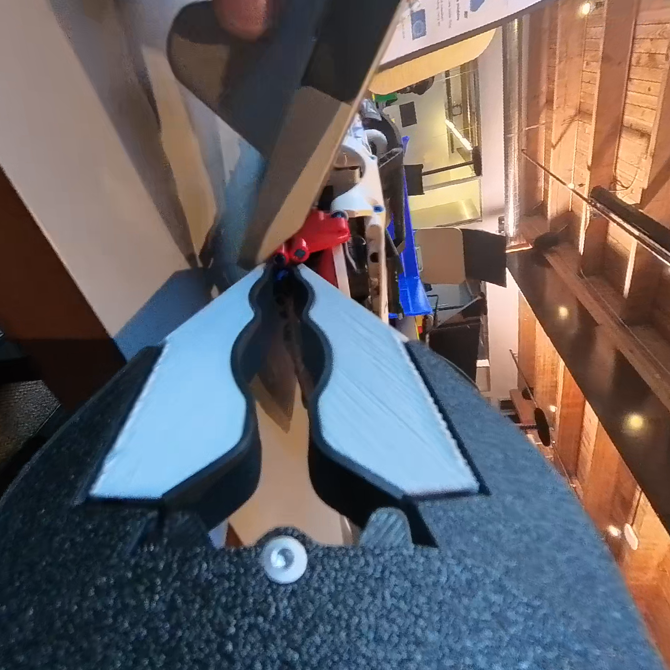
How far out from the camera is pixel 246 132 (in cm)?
11.3

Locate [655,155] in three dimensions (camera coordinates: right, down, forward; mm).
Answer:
(3079, -1797, 4151)

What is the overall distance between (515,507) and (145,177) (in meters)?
0.126

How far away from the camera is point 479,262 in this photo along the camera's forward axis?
204.9 centimetres

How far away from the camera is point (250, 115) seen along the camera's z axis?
11.1 cm

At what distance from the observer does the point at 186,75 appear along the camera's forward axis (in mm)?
107

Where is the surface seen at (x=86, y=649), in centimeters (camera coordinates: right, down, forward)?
(-2.8, 3.5, 4.3)

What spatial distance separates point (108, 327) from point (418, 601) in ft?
0.285

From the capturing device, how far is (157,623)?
46 millimetres

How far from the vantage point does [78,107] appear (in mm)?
90

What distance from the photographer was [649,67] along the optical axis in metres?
4.396

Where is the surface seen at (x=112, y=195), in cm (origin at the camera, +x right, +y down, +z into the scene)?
(-6.2, -3.9, 9.9)

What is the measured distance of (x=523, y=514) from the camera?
0.067m

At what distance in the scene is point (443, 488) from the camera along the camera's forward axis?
70mm
